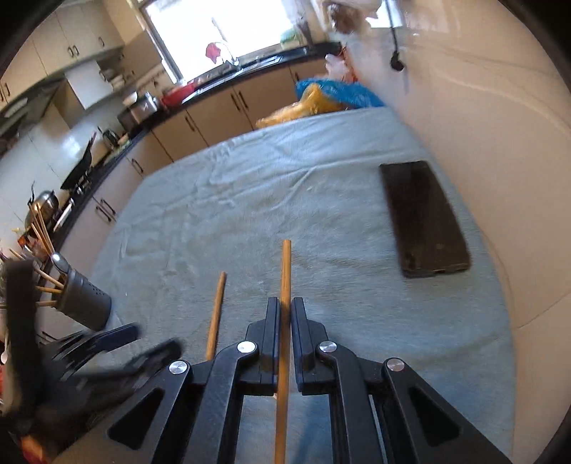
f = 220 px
Question: Which of the surface at column 313, row 107 or the surface at column 137, row 116 is the shorter distance from the camera?
Answer: the surface at column 313, row 107

Question: Ranking the surface at column 167, row 141 and the surface at column 129, row 281 by distance from the camera, which comes out farther?
Answer: the surface at column 167, row 141

Question: how far is it the surface at column 168, row 255 to the surface at column 313, row 107
Roughly is fine.
Answer: about 70cm

Question: Compute the depth of the surface at column 147, row 292 in camera coordinates. Roughly is fine.
Answer: about 27cm

Question: Which is farther out, the surface at column 360, row 301 or the surface at column 168, row 255?
Answer: the surface at column 168, row 255

Question: How far apart are the surface at column 137, row 116 and the surface at column 147, row 292 in real space, point to point? Roughly is fine.
Answer: about 155cm

